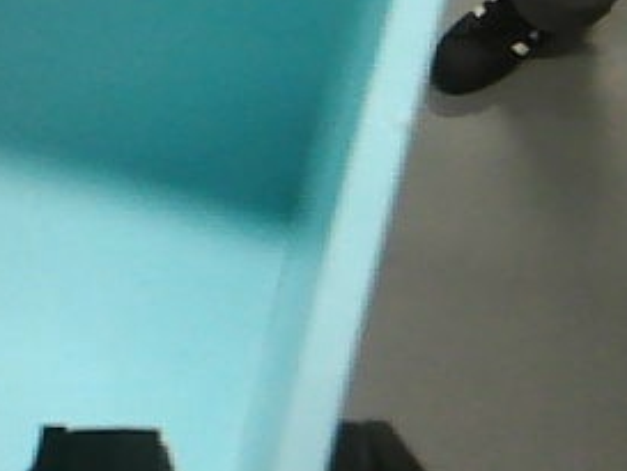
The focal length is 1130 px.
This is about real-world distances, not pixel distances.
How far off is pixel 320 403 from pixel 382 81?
0.109ft

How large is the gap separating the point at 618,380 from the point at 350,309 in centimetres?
126.1

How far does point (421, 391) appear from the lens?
1.287m

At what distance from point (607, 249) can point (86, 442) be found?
1.320 meters

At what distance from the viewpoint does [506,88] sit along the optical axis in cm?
147.7

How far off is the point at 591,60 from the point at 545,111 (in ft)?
0.329

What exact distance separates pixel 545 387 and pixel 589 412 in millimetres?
52

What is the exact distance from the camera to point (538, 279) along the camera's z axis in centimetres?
135.2

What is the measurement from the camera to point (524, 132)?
1.445m

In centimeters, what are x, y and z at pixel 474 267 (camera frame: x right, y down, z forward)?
(18.6, 3.7, 135.2)

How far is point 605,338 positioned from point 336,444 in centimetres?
127.0

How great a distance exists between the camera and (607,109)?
4.801 feet

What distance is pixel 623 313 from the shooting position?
1.344 metres

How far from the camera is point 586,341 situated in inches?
52.17

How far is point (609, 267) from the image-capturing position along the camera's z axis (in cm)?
136.5

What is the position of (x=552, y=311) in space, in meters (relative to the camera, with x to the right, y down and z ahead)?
(0.271, 0.086, 1.338)

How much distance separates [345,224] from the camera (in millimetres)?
109

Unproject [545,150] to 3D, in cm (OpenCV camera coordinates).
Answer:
(28.4, -10.6, 143.3)
